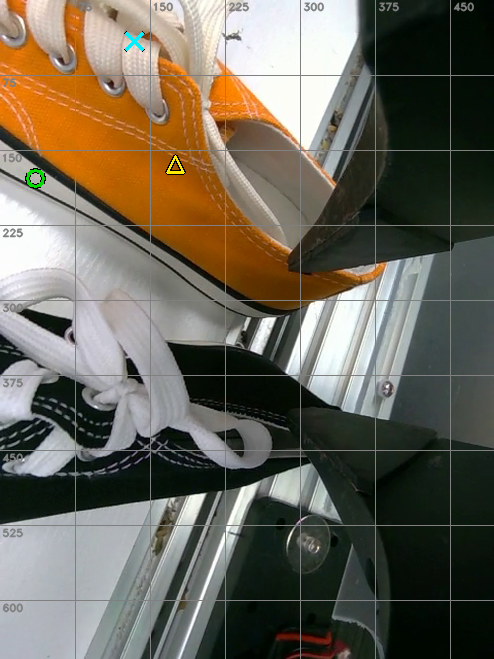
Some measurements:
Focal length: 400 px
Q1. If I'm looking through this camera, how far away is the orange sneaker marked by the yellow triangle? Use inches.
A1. 5.5 inches

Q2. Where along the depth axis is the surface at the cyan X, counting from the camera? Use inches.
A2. 4.6 inches

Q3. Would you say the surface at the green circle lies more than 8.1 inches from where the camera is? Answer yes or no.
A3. No

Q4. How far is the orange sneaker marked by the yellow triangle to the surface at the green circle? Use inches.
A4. 2.3 inches

